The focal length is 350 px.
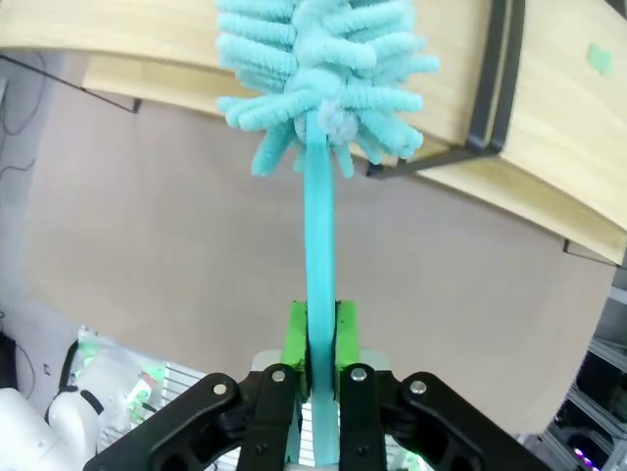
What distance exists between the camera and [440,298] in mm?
562

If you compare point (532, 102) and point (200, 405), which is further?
point (532, 102)

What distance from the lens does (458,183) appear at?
1.235 feet

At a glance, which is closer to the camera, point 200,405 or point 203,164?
point 200,405

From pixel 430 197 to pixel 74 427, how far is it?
28.87 inches

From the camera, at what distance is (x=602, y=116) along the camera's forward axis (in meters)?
0.191

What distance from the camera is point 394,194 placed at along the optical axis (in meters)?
0.537

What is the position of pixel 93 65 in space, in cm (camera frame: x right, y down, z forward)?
(-27.7, -22.4, 34.6)

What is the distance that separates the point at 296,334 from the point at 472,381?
1.980 feet

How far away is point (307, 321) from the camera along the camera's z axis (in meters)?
0.121

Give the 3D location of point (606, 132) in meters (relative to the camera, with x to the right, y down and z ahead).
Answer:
(0.224, -0.083, 0.192)

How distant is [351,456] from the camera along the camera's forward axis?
0.074m

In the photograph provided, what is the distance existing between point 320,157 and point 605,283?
77.7cm

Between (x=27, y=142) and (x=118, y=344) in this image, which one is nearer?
(x=118, y=344)

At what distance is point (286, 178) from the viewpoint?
53.0 cm

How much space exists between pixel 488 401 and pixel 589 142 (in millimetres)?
578

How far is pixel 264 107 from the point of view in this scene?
0.109 metres

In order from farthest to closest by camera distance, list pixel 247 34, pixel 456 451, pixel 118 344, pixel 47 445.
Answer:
pixel 118 344
pixel 47 445
pixel 247 34
pixel 456 451

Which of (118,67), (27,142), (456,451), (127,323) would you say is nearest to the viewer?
(456,451)

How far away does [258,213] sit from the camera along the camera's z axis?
0.538m

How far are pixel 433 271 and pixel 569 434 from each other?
5.234 feet

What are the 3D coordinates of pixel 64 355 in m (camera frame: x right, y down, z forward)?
(-1.313, 0.596, 1.474)

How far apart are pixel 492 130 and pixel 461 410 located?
15.6 cm
